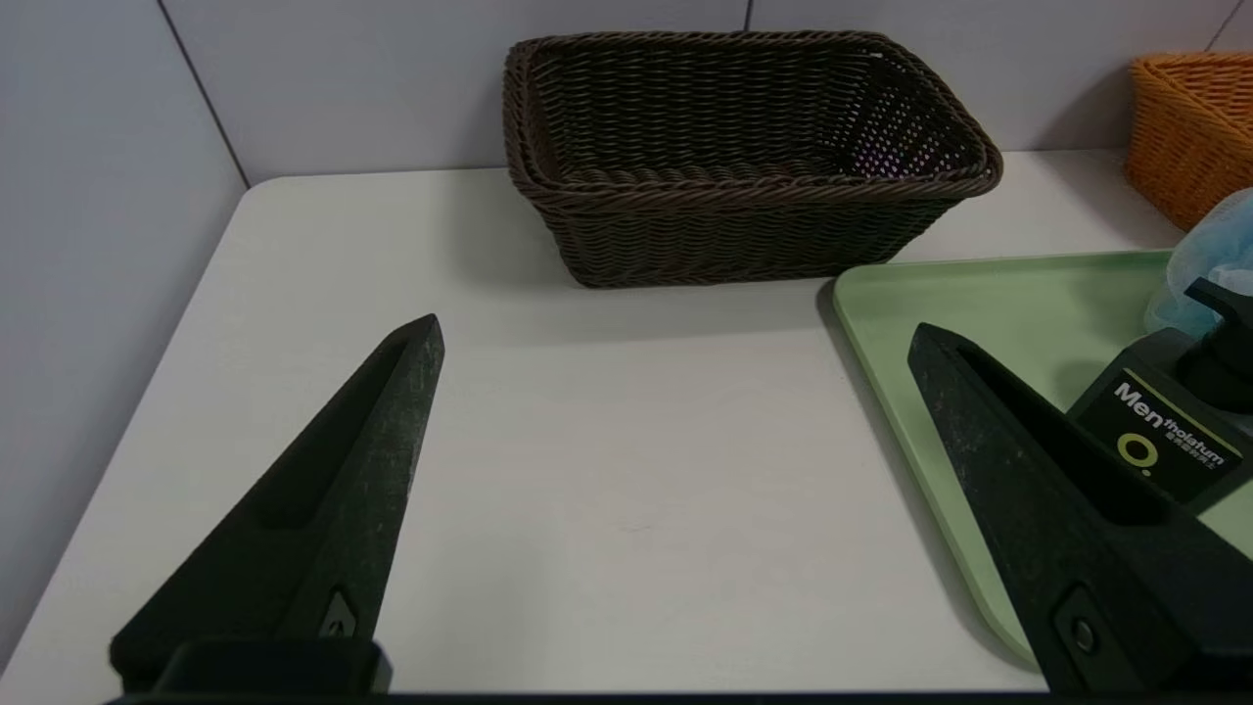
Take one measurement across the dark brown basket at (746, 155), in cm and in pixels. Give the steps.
Actual span ~ 29.6 cm
Edges: (508, 162), (994, 147)
Span in the image = sqrt((994 - 508)**2 + (162 - 147)**2) = 486 px
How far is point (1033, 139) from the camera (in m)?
0.575
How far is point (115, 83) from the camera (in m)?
0.370
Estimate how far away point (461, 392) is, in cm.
37.4
